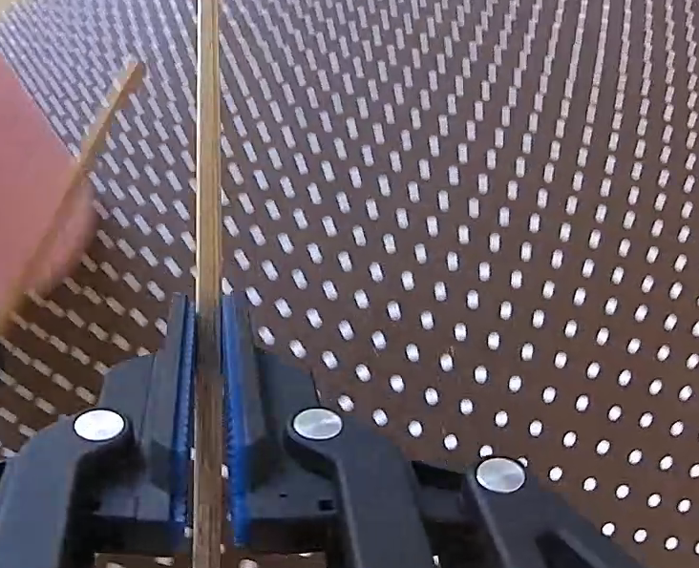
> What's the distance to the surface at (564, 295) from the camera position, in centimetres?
18.9 cm
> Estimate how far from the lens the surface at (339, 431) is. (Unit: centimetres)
8.1 cm
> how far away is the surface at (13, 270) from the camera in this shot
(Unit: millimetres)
199 mm
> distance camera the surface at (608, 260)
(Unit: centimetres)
19.3 cm
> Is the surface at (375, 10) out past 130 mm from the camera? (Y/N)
Y
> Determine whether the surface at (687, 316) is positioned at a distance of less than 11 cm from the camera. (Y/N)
N
